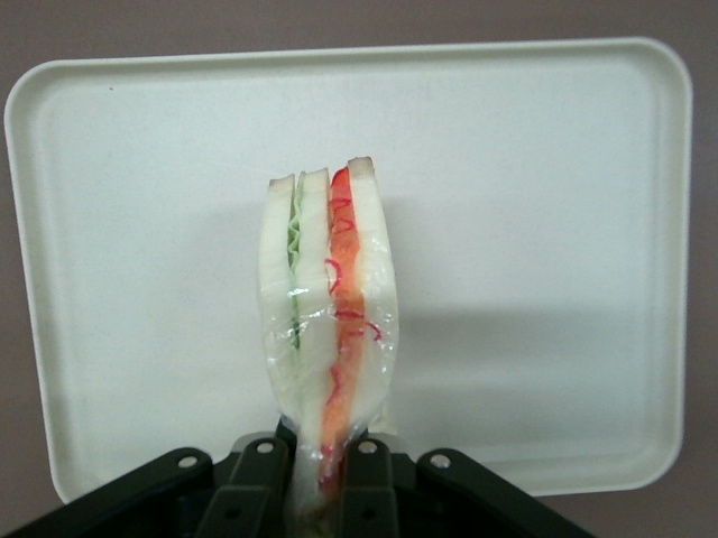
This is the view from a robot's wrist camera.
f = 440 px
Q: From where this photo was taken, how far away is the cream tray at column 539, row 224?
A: about 0.258 metres
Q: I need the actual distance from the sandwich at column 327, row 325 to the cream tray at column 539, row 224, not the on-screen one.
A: about 0.175 metres
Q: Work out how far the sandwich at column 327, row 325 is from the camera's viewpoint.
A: about 0.134 metres
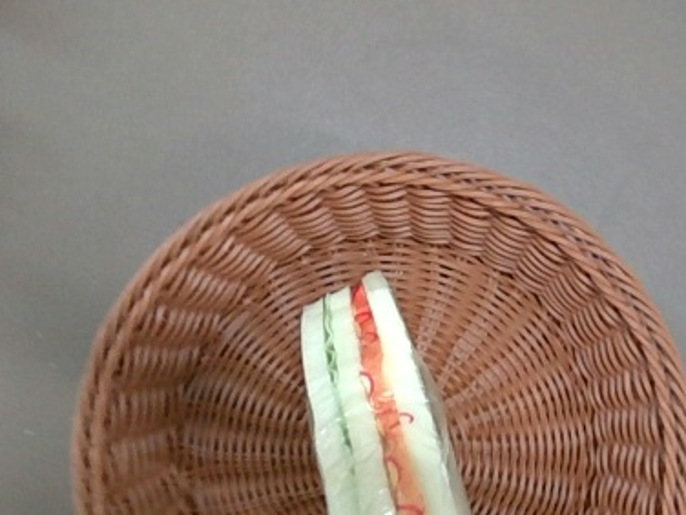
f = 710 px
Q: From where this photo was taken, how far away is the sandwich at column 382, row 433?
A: about 0.280 metres
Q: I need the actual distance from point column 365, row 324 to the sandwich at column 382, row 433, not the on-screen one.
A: about 0.059 metres
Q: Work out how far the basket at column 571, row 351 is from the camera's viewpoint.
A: about 0.362 metres
